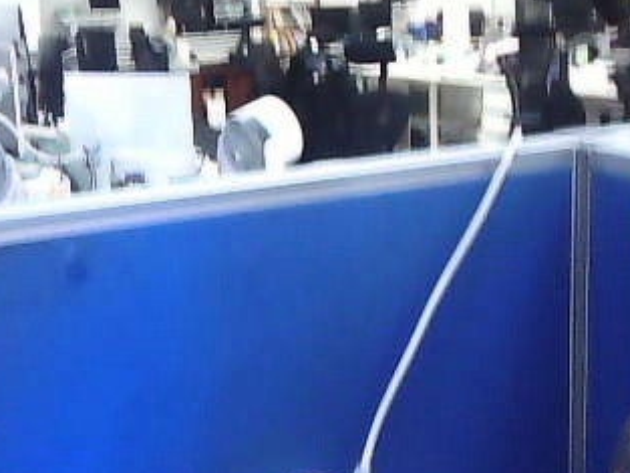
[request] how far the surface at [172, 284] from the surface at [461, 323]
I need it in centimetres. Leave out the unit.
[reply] 27.4
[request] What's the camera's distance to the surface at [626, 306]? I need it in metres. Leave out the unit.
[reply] 0.830
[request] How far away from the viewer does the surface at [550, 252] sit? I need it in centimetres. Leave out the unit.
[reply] 85.0
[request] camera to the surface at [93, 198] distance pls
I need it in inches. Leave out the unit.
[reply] 26.2
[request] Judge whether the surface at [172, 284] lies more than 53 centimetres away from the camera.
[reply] Yes.
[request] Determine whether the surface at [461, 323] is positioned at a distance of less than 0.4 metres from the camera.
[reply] No.
